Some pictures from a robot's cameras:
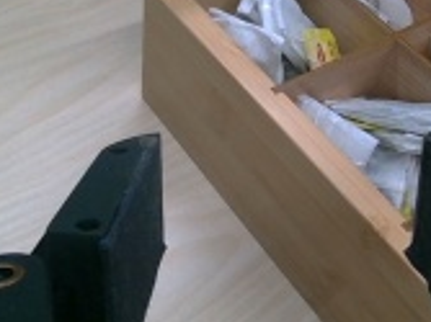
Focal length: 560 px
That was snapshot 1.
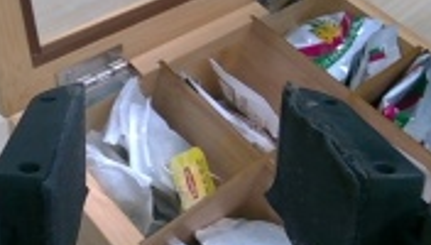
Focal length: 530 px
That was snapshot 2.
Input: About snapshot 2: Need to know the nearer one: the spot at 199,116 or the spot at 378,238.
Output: spot at 378,238
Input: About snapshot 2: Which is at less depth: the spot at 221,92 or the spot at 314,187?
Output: spot at 314,187
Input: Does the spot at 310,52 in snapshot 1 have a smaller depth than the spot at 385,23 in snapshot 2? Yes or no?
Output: yes
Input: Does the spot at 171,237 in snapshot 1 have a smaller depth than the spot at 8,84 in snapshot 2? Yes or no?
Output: no
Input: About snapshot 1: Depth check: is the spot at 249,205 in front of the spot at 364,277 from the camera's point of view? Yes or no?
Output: no
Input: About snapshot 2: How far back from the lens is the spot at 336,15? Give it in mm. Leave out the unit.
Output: 343
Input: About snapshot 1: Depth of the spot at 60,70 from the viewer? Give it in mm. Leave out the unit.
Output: 308
